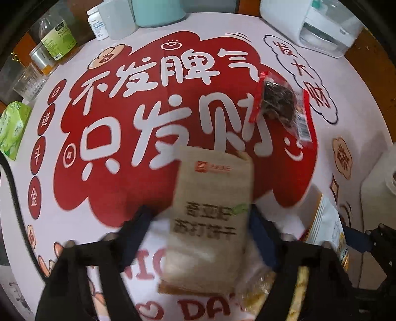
Prompt: Say the depth of the beige cracker packet at x=210, y=210. Use cm. Round it. Number only.
Response: 11

Prompt: From where the camera sits, does the spot at x=246, y=106 lie nearer than the spot at x=125, y=235?
Response: no

Prompt: How far off is the spot at x=119, y=57 from whoever took this picture, in cm? Round it. Number only.
Response: 17

Prompt: What's the distance to the spot at x=87, y=181 from the camera position, in cm? Round it. Number only.
Response: 12

